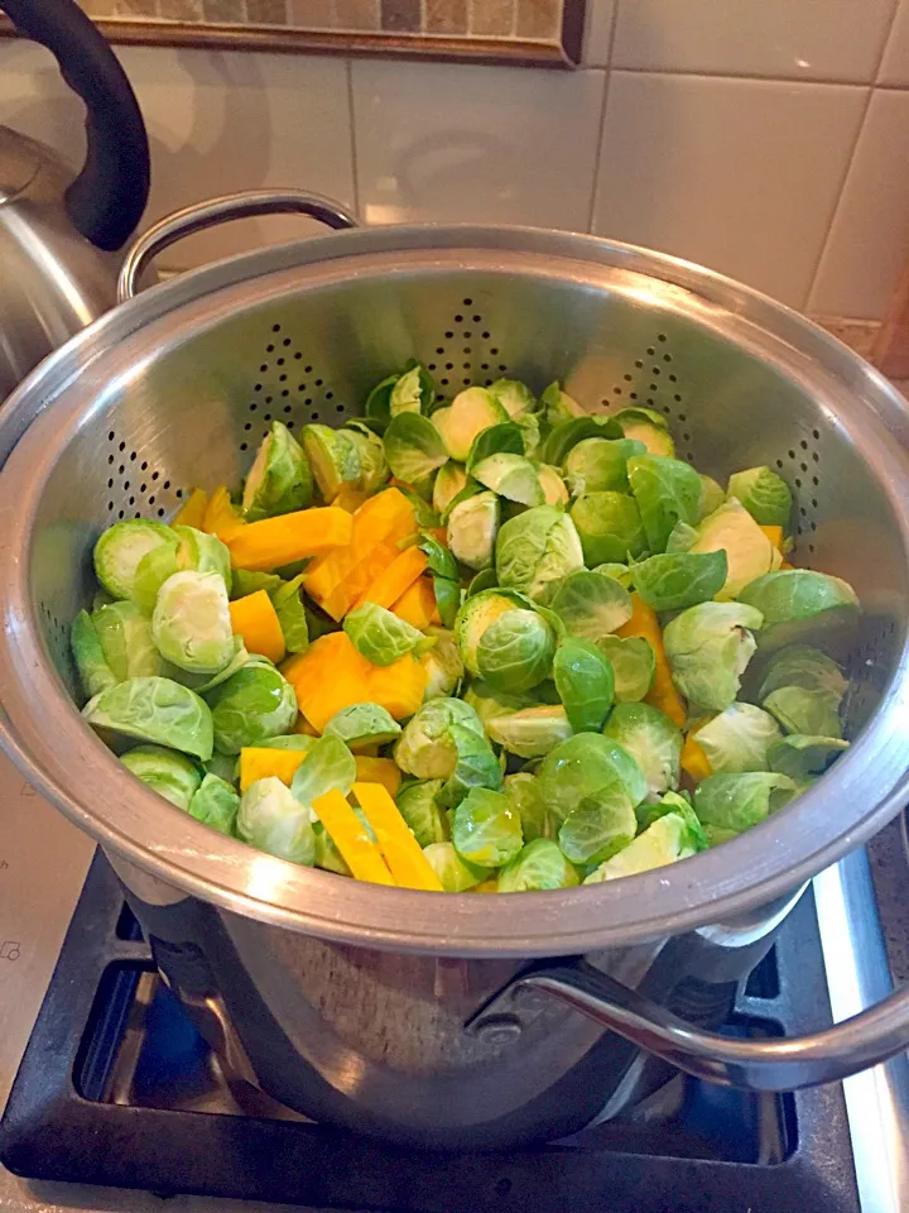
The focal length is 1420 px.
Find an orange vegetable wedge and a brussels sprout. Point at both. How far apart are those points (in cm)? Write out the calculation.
Orange vegetable wedge: at (663, 669), depth ≈ 49.1 cm
Brussels sprout: at (154, 714), depth ≈ 44.0 cm
Gap in the image plane ≈ 16.5 cm
Depth gap = 49.1 - 44.0 = 5.1 cm
Total distance = sqrt(gap in the image plane^2 + depth gap^2) = sqrt(16.5^2 + 5.1^2) = 17.3 cm
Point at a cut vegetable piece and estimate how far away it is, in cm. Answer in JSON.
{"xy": [351, 839], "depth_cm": 41.7}
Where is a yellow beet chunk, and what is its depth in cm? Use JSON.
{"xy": [289, 538], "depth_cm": 50.8}
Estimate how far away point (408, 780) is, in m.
0.469
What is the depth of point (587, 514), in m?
0.515
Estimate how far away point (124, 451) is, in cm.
49.8
